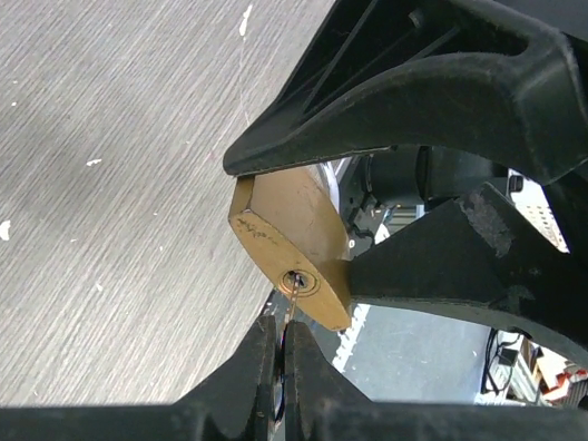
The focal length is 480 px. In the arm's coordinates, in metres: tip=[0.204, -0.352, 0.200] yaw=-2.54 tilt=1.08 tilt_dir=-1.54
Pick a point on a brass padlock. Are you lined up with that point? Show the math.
Brass padlock: at (284, 217)
Where the gripper would land, going straight down: (55, 291)
Offset right in the picture ≈ 0.012 m
Offset up in the picture ≈ 0.035 m
Picture right, in the arm's axes = (cos(yaw), sin(yaw)) = (cos(-2.54), sin(-2.54)) = (-0.824, -0.566)
Picture up, in the arm's axes = (-sin(yaw), cos(yaw)) = (0.566, -0.824)
Move = offset right · picture right + offset up · picture up = 0.012 · (-0.824, -0.566) + 0.035 · (0.566, -0.824) = (0.010, -0.036) m
Goal = tip + move = (0.204, -0.352) + (0.010, -0.036) = (0.214, -0.388) m
Distance to move = √(0.010² + (-0.036)²) = 0.037 m
Lined up (within 0.02 m)? 0.037 ≥ 0.02, so no
